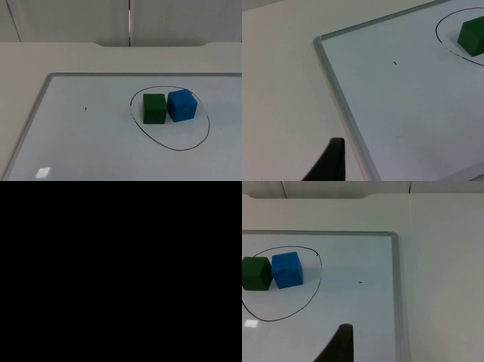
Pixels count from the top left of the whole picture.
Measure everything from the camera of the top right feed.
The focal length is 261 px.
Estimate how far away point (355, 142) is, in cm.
41.9
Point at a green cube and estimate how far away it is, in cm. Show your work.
Position in the image: (473, 35)
Opposite edges: (472, 19), (472, 56)
Size in the image = 56 - 19 = 37 px
Real size ~ 6.9 cm
Depth = focal length * real size / size in the image = 261 * 6.9 / 37 = 48.7 cm
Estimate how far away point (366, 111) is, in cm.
45.5
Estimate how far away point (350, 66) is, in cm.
53.2
